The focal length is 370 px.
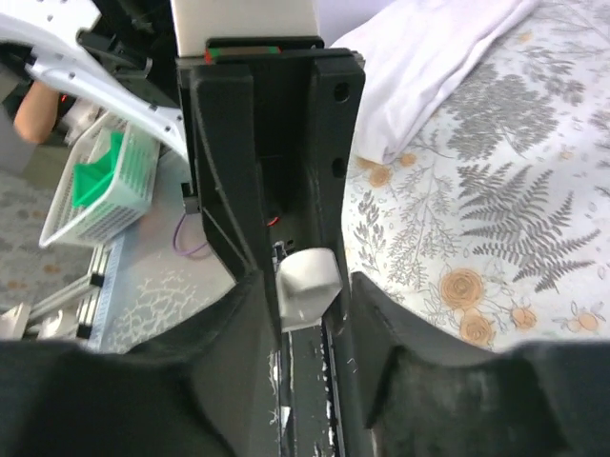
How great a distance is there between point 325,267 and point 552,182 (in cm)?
29.4

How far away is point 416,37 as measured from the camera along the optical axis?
503mm

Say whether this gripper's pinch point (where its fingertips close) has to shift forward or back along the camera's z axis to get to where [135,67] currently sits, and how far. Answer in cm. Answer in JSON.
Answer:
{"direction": "forward", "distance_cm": 9.1}

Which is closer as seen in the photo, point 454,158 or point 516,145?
point 516,145

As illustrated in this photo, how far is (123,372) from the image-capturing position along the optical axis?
0.042 meters

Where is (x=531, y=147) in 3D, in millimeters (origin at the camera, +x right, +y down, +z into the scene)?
(222, -85, 367)

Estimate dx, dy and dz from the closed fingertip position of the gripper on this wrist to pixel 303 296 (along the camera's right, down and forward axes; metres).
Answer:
(-0.001, 0.008, 0.006)

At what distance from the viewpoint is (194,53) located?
14.4 centimetres

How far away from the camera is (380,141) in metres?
0.463

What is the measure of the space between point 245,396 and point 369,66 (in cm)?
53.2

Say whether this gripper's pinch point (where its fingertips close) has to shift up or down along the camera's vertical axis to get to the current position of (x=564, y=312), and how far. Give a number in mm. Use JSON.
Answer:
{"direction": "down", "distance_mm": 45}

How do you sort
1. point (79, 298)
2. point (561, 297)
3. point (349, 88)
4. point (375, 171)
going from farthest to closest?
1. point (79, 298)
2. point (375, 171)
3. point (561, 297)
4. point (349, 88)

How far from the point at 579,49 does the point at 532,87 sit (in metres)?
0.056

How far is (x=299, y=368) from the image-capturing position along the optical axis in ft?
1.350

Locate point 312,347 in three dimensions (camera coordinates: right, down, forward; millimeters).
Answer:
(4, 128, 414)

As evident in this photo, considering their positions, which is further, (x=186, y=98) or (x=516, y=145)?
(x=516, y=145)

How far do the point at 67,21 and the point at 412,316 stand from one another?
318 millimetres

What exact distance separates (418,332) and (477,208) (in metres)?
0.329

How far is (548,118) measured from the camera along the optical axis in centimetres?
36.9

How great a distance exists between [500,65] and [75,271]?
7.543 ft

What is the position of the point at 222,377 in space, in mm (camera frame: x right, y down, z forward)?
(-17, 29, 74)

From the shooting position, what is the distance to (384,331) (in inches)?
3.29

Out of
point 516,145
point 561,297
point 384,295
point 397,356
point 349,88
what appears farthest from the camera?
point 516,145

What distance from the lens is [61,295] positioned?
2.626 ft

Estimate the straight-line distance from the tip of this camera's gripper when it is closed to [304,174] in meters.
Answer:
0.051

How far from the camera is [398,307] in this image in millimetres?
102

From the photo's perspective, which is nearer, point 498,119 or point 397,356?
point 397,356
